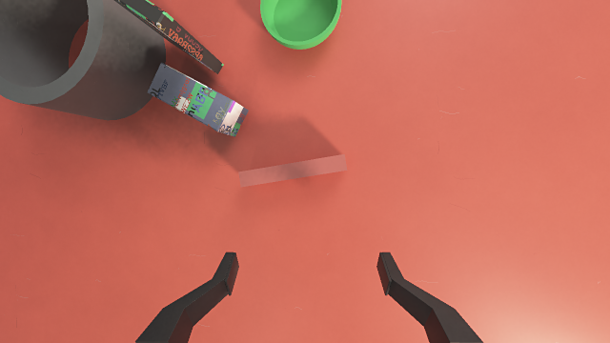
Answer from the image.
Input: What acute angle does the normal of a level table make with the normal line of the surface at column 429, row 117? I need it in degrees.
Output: roughly 0°
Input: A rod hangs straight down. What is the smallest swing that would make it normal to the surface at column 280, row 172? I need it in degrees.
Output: roughly 0°
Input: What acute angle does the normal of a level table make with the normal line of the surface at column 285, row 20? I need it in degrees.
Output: roughly 0°
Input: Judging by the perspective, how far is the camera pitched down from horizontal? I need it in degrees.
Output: roughly 82°
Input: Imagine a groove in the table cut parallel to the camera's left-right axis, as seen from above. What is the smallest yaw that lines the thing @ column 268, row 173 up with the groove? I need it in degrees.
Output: roughly 9°
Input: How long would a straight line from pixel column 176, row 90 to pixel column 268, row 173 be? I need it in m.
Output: roughly 0.077 metres
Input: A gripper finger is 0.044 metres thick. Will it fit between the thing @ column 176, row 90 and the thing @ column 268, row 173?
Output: no
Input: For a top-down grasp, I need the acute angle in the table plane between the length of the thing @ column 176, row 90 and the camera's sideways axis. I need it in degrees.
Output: roughly 29°
